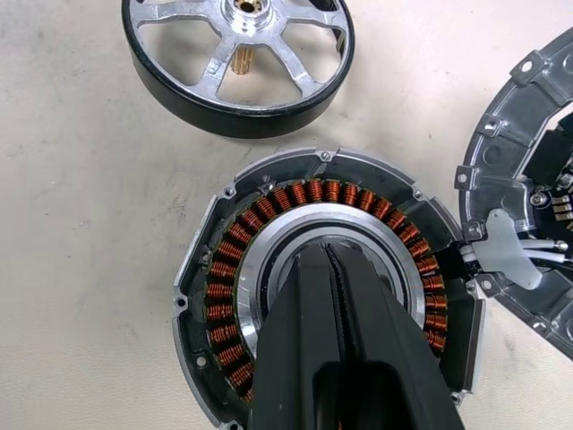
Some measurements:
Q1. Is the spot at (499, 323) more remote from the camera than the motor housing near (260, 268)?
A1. Yes

